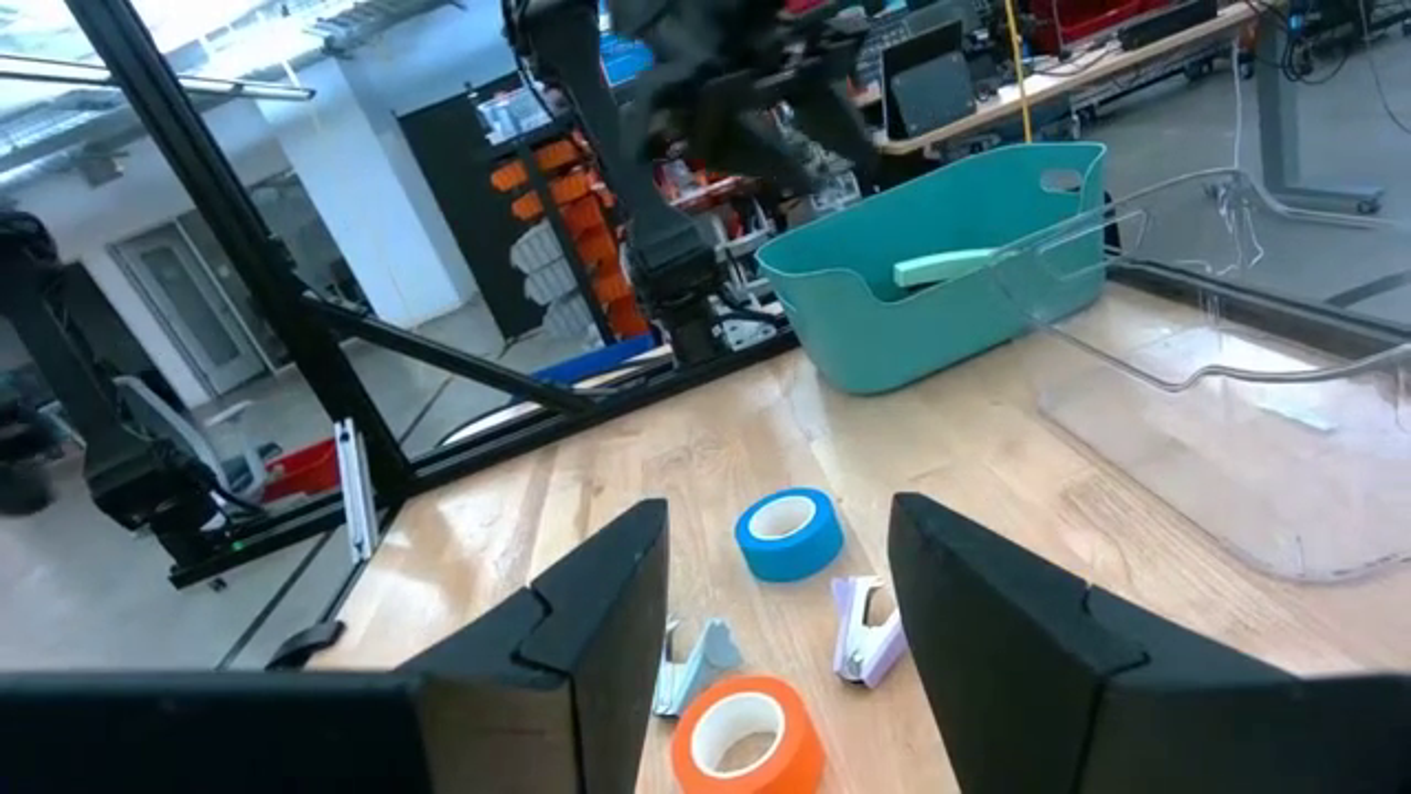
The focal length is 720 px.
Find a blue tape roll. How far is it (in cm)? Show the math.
Position in the image: (785, 530)
Endpoints: (746, 555), (836, 514)
Apparent size = sqrt((836 - 746)**2 + (555 - 514)**2) = 99 px
Real size ~ 5.9 cm
Depth = focal length * real size / apparent size = 720 * 5.9 / 99 = 42.9 cm
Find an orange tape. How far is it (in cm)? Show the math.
Position in the image: (752, 704)
Endpoints: (675, 734), (816, 734)
Apparent size = 816 - 675 = 141 px
Real size ~ 6.3 cm
Depth = focal length * real size / apparent size = 720 * 6.3 / 141 = 32.2 cm
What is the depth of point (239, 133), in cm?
481.9
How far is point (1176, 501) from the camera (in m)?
0.363
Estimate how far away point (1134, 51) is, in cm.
229.3
